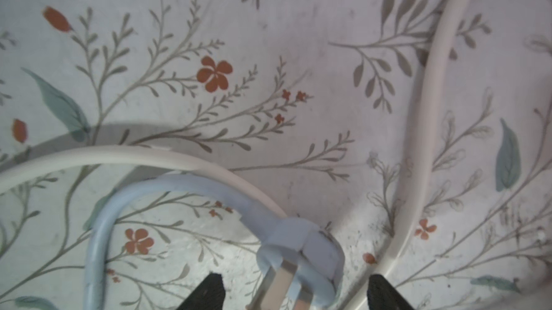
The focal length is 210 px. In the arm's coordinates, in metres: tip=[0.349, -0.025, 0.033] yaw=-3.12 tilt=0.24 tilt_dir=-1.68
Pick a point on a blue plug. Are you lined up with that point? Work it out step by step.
Blue plug: at (302, 260)
Going straight down, the gripper lands at: (296, 287)
Error right in the picture: about 0.001 m
Error up in the picture: about 0.023 m
Picture right, in the arm's axes = (cos(yaw), sin(yaw)) = (cos(-3.12), sin(-3.12)) = (-1.000, -0.022)
Picture up, in the arm's axes = (-sin(yaw), cos(yaw)) = (0.022, -1.000)
Move = error right * picture right + error up * picture up = 0.001 * (-1.000, -0.022) + 0.023 * (0.022, -1.000) = (0.000, -0.023) m
Target = tip + move = (0.349, -0.025) + (0.000, -0.023) = (0.349, -0.048) m
Distance to move = sqrt(0.000^2 + (-0.023)^2) = 0.023 m
Lined up (within 0.02 m)? 0.023 >= 0.02, so no
